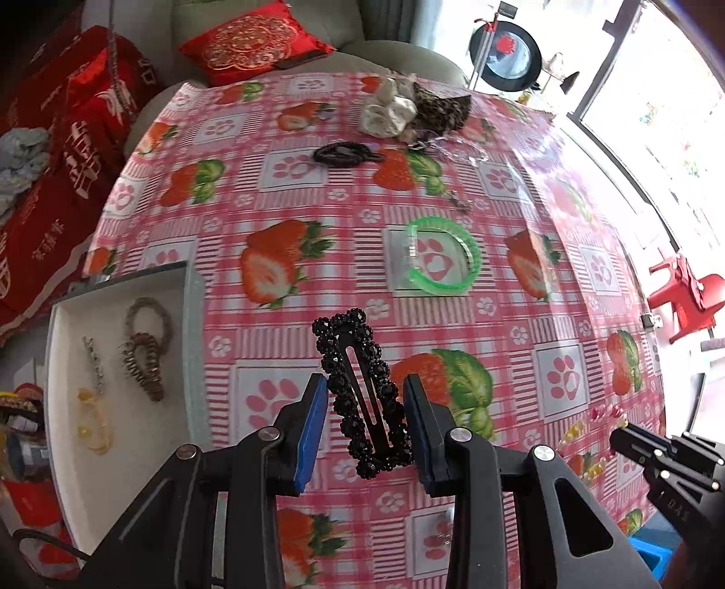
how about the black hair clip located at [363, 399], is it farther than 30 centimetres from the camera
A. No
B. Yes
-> A. No
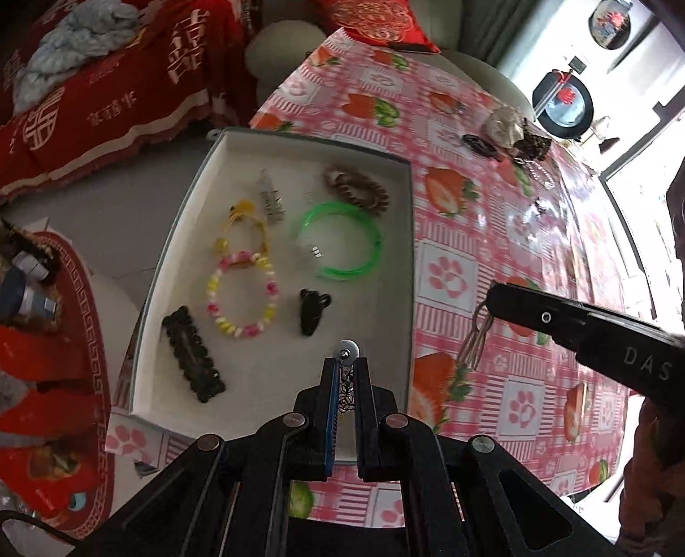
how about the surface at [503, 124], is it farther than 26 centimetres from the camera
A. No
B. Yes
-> B. Yes
